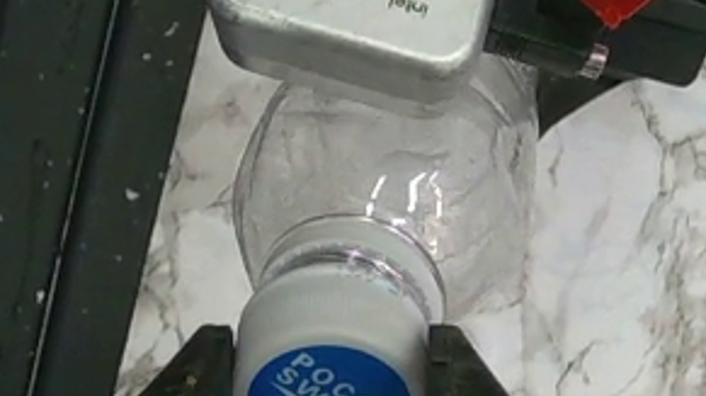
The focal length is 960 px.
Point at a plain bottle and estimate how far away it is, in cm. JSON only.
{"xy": [379, 222], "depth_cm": 16.0}
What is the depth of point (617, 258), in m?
0.417
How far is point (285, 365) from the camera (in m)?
0.135
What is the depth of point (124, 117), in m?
0.401
